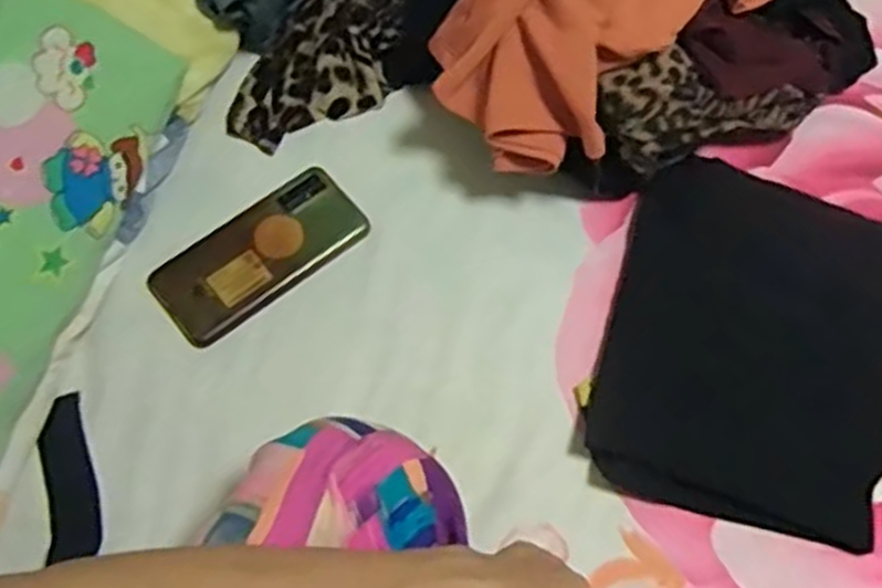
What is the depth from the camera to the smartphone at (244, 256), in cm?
66.1
